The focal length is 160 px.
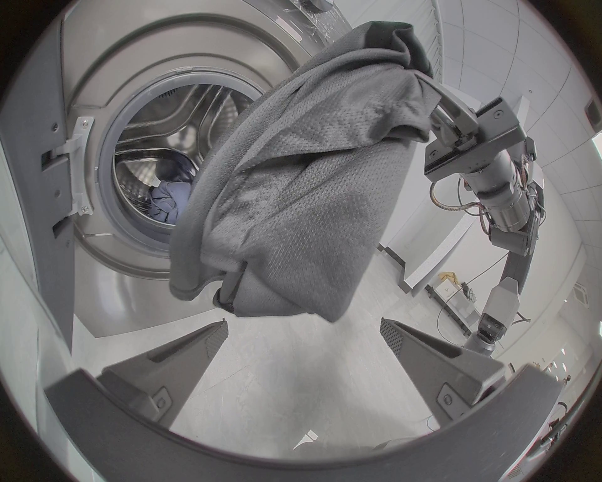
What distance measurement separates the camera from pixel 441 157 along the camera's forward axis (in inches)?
4.56

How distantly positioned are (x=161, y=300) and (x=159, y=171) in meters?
0.371

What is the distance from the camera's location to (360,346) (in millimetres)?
712

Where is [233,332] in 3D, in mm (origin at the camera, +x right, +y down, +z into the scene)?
(-229, 317, 489)

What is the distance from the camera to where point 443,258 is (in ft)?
4.523

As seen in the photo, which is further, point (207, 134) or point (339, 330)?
point (339, 330)

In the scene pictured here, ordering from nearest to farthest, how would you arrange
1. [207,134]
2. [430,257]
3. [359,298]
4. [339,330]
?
[207,134] → [339,330] → [359,298] → [430,257]

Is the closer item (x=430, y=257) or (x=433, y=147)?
(x=433, y=147)

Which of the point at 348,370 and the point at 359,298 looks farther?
the point at 359,298

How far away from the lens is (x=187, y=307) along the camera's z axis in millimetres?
398

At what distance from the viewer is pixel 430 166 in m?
0.129

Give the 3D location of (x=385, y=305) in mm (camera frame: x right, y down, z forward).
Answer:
(688, 525, 1176)

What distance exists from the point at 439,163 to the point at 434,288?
272.6cm

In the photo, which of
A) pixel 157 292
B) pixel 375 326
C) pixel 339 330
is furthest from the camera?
pixel 375 326

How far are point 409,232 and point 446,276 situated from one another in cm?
85.5

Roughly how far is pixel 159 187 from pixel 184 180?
0.143 metres

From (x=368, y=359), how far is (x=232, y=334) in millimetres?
660

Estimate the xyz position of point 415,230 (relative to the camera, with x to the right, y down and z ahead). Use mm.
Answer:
(1651, -147, 2045)

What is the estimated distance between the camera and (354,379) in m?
0.540

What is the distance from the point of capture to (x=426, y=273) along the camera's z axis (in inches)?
57.30

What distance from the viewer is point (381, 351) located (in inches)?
29.17

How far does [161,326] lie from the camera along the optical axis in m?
0.360

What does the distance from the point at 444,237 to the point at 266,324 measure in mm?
1839
